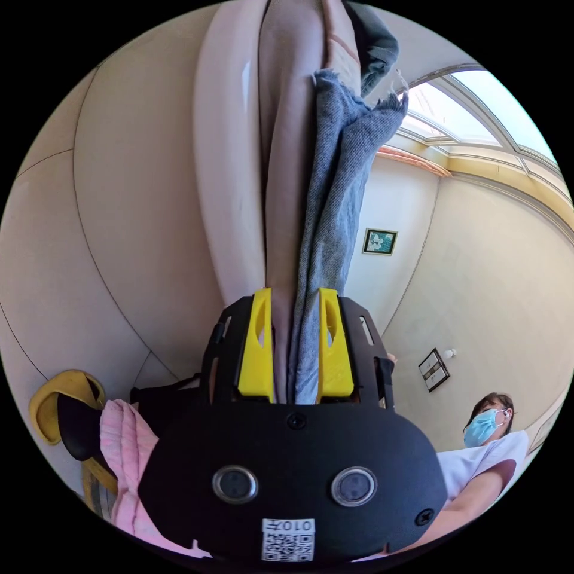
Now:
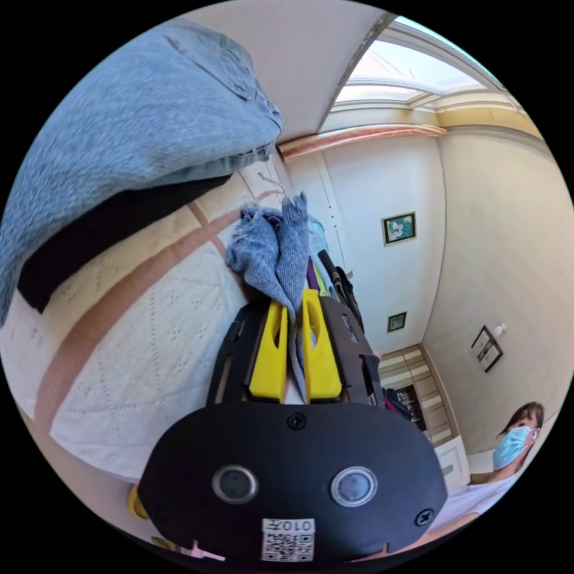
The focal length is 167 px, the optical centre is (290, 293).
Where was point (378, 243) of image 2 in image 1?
[357, 248]
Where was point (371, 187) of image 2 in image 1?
[367, 197]
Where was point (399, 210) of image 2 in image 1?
[384, 226]
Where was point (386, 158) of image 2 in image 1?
[389, 178]
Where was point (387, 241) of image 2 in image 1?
[365, 250]
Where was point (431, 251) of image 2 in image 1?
[401, 272]
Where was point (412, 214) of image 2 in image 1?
[394, 234]
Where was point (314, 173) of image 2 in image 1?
hidden
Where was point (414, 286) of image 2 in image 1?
[376, 299]
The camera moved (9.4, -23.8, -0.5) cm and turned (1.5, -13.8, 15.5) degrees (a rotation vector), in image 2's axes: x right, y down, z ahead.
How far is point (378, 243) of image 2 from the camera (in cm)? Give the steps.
In image 1: (357, 248)
Lens distortion: too large to triangulate
Depth by eye: about 224.0 cm
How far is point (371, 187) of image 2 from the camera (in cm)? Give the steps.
In image 1: (367, 197)
Lens distortion: too large to triangulate
Depth by eye: about 176.8 cm
